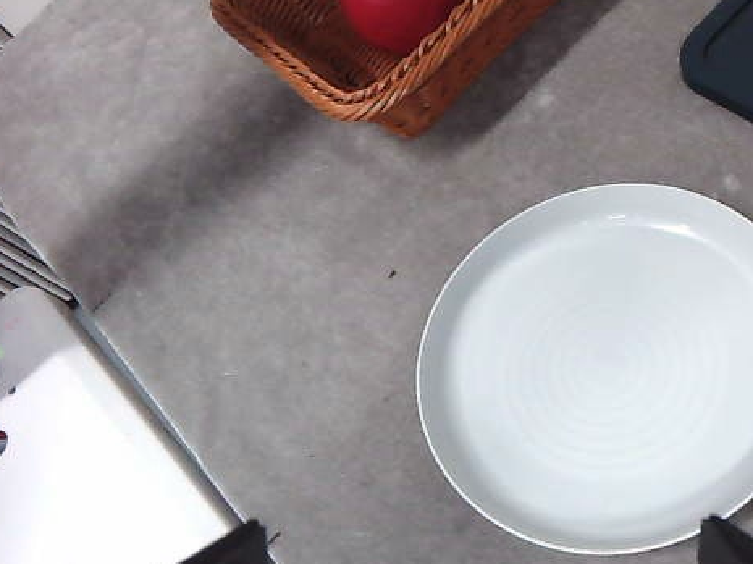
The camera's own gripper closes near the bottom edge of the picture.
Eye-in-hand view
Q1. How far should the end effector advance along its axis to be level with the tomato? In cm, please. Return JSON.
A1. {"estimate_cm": 36.0}

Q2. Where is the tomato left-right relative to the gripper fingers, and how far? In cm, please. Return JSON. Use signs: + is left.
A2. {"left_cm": 5.1}

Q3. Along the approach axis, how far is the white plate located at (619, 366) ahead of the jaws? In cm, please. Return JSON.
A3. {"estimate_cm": 22.2}

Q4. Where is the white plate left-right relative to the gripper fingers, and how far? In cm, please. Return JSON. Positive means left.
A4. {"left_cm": -6.5}

